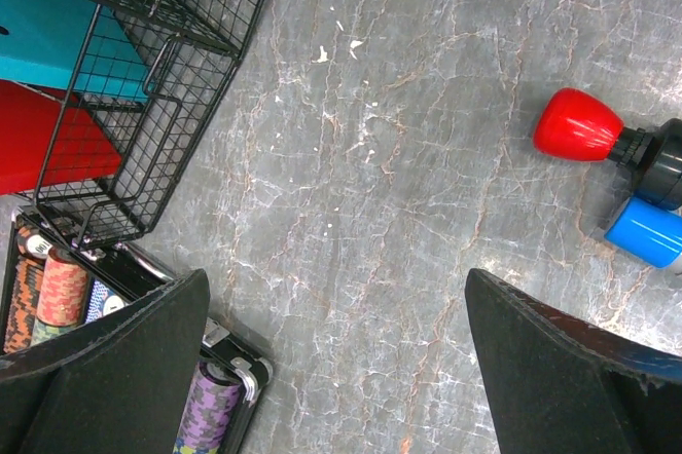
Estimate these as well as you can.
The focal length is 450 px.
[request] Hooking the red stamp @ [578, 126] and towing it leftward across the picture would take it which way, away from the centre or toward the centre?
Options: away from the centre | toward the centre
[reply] toward the centre
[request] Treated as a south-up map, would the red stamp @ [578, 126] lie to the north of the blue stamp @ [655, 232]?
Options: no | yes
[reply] no
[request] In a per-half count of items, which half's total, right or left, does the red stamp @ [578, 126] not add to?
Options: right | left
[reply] left
